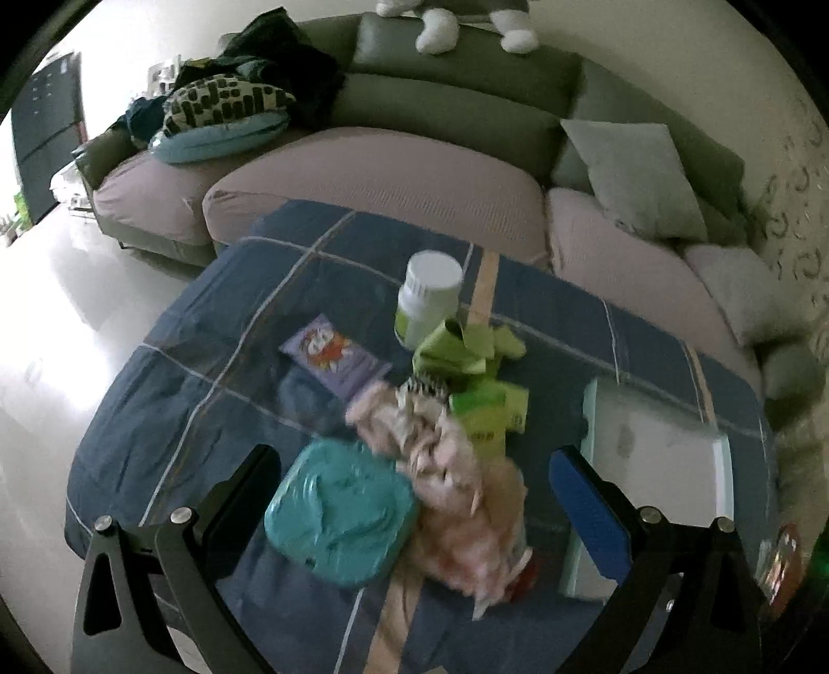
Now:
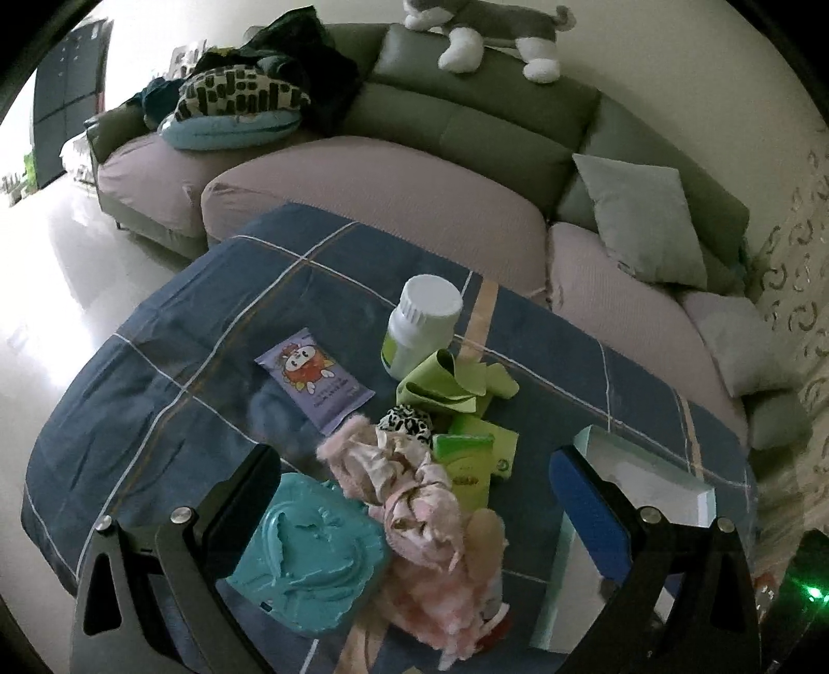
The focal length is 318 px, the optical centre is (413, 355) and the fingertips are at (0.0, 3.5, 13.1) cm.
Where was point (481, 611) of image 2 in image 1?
[507, 558]
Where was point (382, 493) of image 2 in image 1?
[406, 447]
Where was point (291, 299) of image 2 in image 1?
[305, 289]
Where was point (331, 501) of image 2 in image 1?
[362, 459]
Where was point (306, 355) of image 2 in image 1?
[326, 338]
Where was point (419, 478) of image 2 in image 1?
[438, 433]
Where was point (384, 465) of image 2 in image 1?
[406, 422]
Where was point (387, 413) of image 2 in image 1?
[405, 381]
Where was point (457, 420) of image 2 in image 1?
[471, 381]
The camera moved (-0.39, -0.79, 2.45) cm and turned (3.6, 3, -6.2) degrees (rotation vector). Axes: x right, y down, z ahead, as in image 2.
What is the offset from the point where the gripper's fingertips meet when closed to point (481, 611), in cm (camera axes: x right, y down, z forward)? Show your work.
Same point in image 1: (507, 558)
Lens distortion: too large to triangulate
Estimated depth ≈ 16.2 cm
Right of the camera ≈ 4.6 cm
Down from the camera ≈ 17.4 cm
From the fingertips = (right, down, depth) - fingertips = (4.6, 17.4, 16.2) - (0.0, 3.5, 13.1) = (4.6, 13.9, 3.1) cm
Would closing now pinch that exact spot? no
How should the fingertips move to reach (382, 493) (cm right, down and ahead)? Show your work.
Same point in image 1: (406, 447)
Lens distortion: too large to triangulate
Estimated depth ≈ 15.8 cm
Right of the camera ≈ -1.6 cm
Down from the camera ≈ 7.3 cm
From the fingertips = (right, down, depth) - fingertips = (-1.6, 7.3, 15.8) - (0.0, 3.5, 13.1) = (-1.6, 3.8, 2.7) cm
Would closing now pinch that exact spot? no
